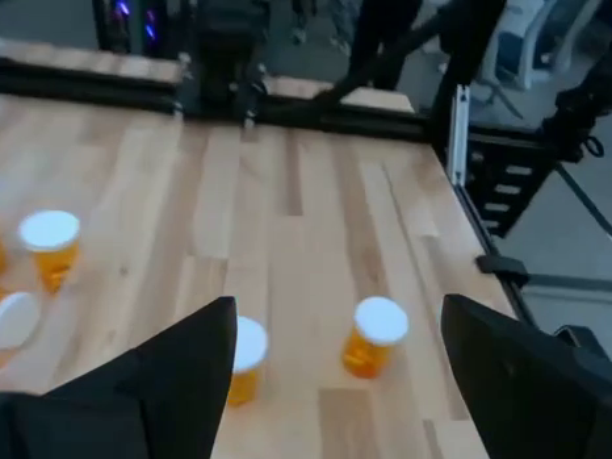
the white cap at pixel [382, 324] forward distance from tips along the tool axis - 8.2 in
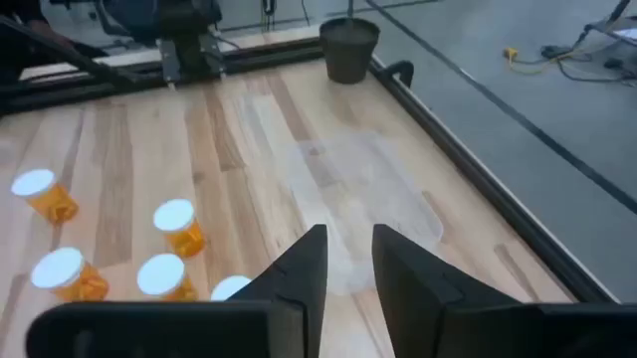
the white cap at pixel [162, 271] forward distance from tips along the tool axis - 6.9 in
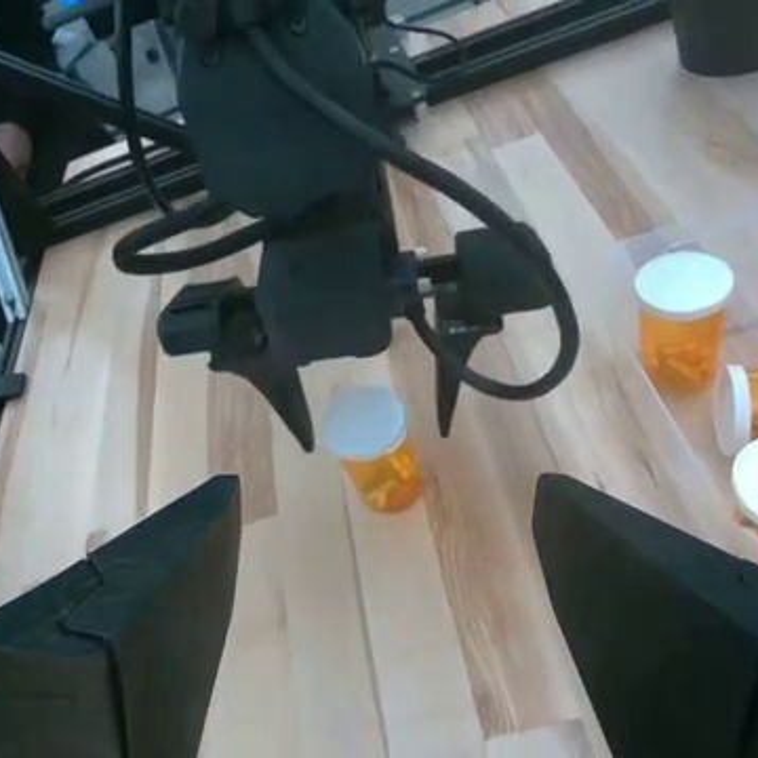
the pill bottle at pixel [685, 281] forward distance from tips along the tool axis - 9.6 in
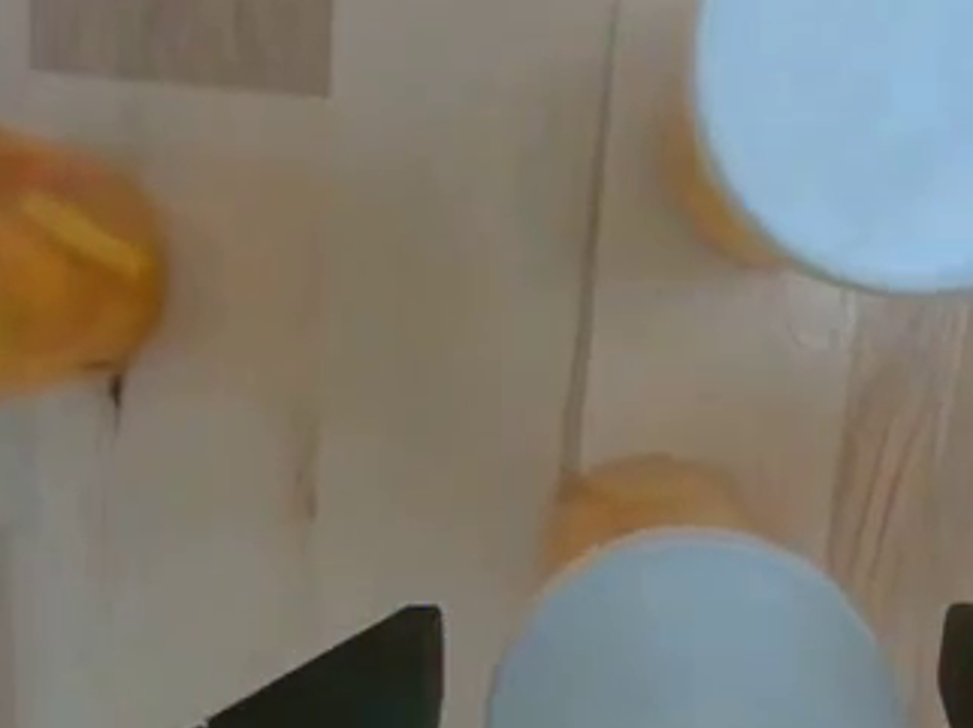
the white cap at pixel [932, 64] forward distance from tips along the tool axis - 0.2 in
